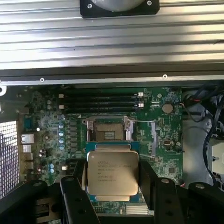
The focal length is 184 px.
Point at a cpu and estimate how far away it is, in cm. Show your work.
Position in the image: (112, 174)
Edge pixels: (111, 201), (112, 143)
Span in pixels = √((112 − 111)² + (201 − 143)²) = 58 px
Actual span ≈ 4.3 cm
Depth = focal length × actual span ÷ span in pixels = 184 × 4.3 ÷ 58 = 13.6 cm
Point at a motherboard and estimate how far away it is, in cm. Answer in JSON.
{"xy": [158, 140], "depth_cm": 35.7}
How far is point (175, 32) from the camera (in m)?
0.371
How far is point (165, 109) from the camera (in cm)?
35.4
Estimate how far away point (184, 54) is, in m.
0.371
